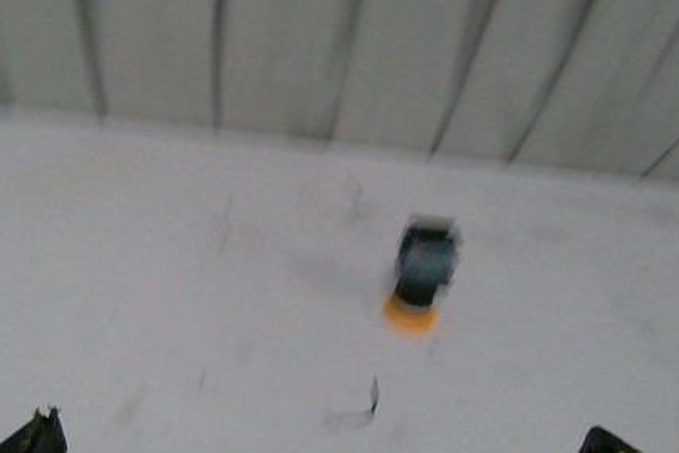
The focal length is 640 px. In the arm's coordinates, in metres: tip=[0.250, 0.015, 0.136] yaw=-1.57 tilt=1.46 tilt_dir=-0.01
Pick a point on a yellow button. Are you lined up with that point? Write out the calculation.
Yellow button: at (409, 318)
Spot straight below the gripper: below the image
Error right in the image ≈ 0.119 m
Error up in the image ≈ 0.288 m
Image right, in the arm's axes = (cos(yaw), sin(yaw)) = (cos(-1.57), sin(-1.57)) = (0.001, -1.000)
Image up, in the arm's axes = (-sin(yaw), cos(yaw)) = (1.000, 0.001)
Move = error right × image right + error up × image up = 0.119 × (0.001, -1.000) + 0.288 × (1.000, 0.001) = (0.288, -0.119) m
Goal = tip + move = (0.250, 0.015) + (0.288, -0.119) = (0.538, -0.104) m
Distance to move = √(0.288² + (-0.119)²) = 0.312 m
Lined up (within 0.02 m)? 0.312 ≥ 0.02, so no
